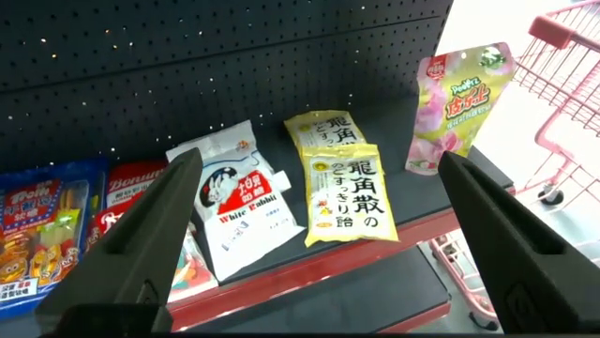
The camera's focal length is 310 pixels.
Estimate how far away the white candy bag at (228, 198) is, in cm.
45.2
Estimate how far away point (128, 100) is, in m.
0.472
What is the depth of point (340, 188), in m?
0.474
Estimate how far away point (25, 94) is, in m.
0.417
